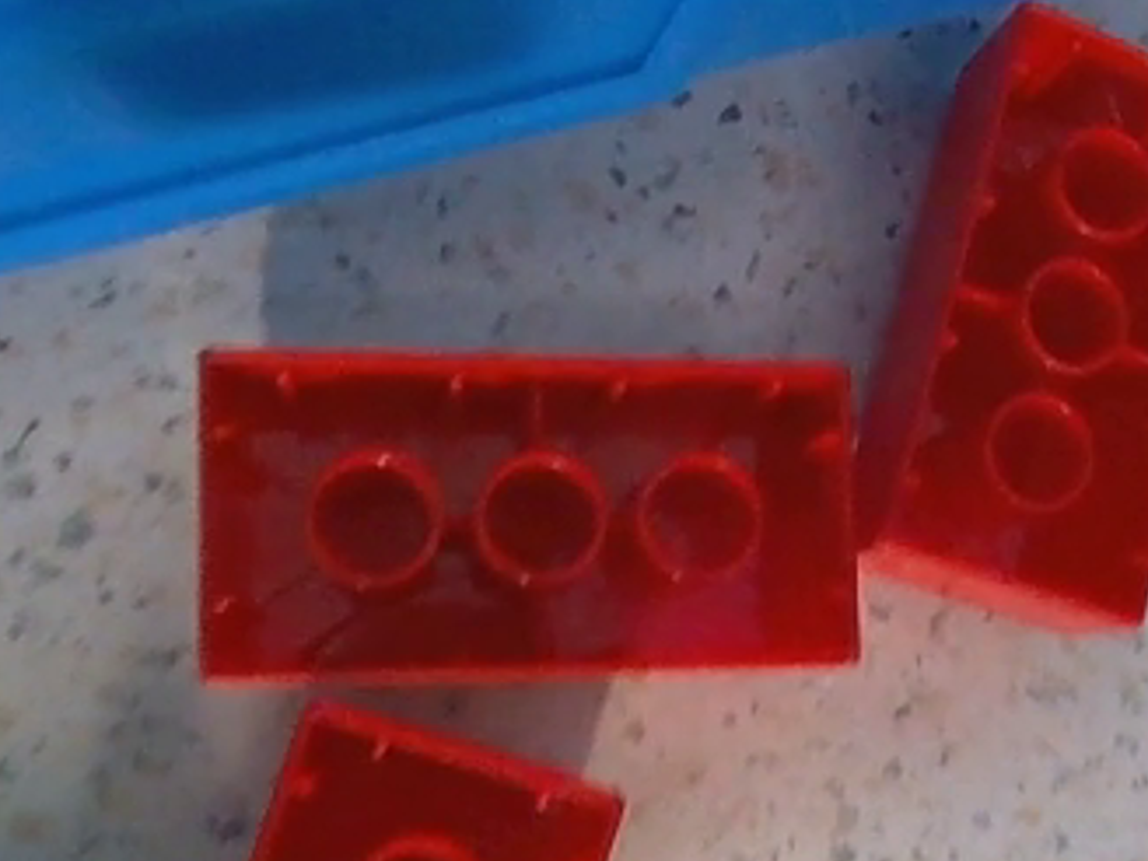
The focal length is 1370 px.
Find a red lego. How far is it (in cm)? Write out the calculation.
Position in the image: (1034, 386)
Opposite edges: (982, 604), (1122, 44)
Span in the image = sqrt((1122 - 982)^2 + (604 - 44)^2) = 577 px
True span ≈ 6.5 cm
Depth = focal length * true span / span in the image = 1370 * 6.5 / 577 = 15.4 cm
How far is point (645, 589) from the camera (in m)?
0.136
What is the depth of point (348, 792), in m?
0.129
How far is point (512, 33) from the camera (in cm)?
11.5
